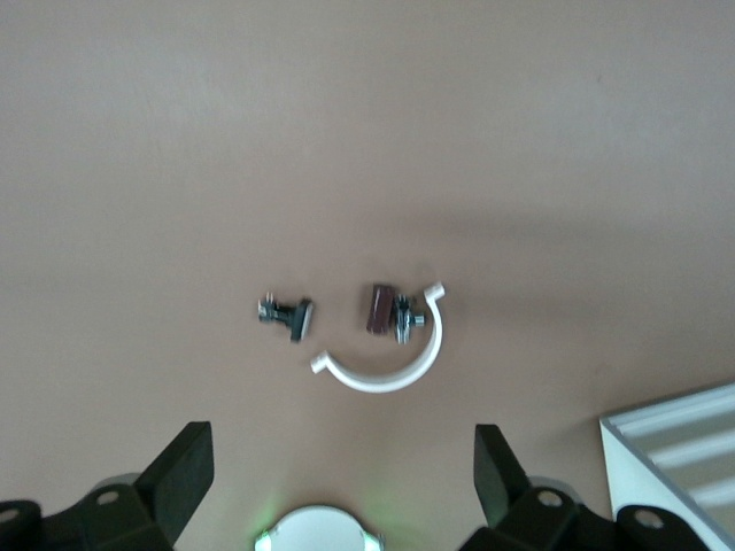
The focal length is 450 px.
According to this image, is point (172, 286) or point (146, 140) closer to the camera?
point (146, 140)

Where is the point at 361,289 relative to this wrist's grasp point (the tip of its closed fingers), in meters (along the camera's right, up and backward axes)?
(-0.003, 0.050, -0.409)

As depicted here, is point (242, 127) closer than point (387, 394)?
Yes

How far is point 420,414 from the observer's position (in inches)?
24.92

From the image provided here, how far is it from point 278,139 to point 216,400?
35.4cm

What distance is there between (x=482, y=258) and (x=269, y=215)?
274 mm

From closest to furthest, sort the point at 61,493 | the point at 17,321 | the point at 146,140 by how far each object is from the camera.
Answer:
1. the point at 146,140
2. the point at 17,321
3. the point at 61,493

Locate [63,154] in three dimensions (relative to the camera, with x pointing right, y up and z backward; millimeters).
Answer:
(-351, 144, -503)

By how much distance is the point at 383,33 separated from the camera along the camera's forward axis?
0.49 meters

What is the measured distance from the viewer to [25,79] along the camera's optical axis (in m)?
0.48

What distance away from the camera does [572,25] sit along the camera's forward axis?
500mm

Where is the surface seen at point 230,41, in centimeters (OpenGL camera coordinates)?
(-15.4, 26.0, -48.2)

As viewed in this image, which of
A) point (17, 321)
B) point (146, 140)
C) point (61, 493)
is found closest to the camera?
point (146, 140)

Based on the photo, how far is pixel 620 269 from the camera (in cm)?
59.0

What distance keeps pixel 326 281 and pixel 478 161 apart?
0.24 metres

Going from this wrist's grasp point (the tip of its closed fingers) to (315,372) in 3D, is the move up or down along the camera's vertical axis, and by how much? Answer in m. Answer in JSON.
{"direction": "down", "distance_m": 0.062}

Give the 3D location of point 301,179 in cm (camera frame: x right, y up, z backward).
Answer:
(-8.3, 12.0, -52.9)

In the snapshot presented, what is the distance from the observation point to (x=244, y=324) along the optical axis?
57.6 centimetres

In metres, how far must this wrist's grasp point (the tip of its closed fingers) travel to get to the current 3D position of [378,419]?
0.49

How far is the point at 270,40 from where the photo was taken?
48.4 centimetres

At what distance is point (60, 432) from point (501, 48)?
74.8 centimetres

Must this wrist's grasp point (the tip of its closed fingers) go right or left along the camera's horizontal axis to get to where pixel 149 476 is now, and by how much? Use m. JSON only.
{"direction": "left", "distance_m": 0.048}

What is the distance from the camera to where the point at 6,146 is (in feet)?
1.63

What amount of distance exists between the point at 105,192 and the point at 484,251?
46.4 centimetres

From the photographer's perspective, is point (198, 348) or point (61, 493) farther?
point (61, 493)

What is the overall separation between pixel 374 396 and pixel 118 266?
370 millimetres

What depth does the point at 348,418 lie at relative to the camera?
0.63 metres
